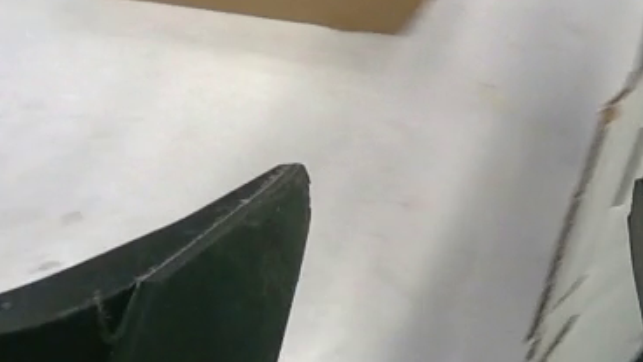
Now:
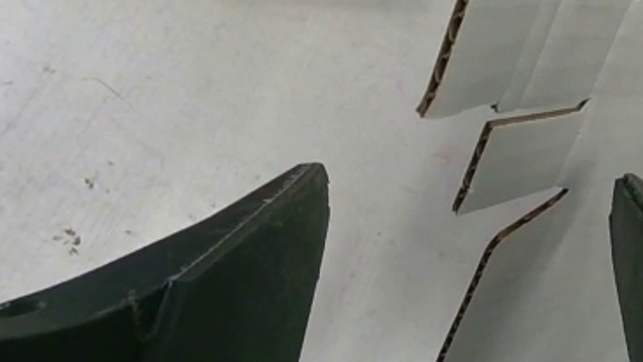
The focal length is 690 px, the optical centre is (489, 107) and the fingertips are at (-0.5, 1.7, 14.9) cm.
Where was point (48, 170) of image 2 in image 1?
[31, 203]
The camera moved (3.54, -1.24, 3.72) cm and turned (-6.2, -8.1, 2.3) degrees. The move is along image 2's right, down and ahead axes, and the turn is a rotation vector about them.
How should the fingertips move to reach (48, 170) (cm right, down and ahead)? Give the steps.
In image 1: (31, 203)
Lens distortion: small
Corrected for the turn = (31, 203) rotated by (6.2, 8.1, -2.3) degrees = (166, 138)
Parallax in x = 166 − 48 = 118 px
Pixels from centre = 166 − 489 = -323 px
Depth = (focal length × move right − pixels from centre × move ahead) / parallax = (690 × 3.54 − (-323) × 3.72) / 118 = (2442.6 − (-1201.56)) / 118 = 3644.16 / 118 = 30.9 cm
Right of the camera ≈ -20.1 cm
Down from the camera ≈ 2.9 cm
Offset = (right, down, depth) − fingertips = (-20.1, 2.9, 30.9) − (-0.5, 1.7, 14.9) = (-19.6, 1.2, 16.0) cm
Between the fingers? no
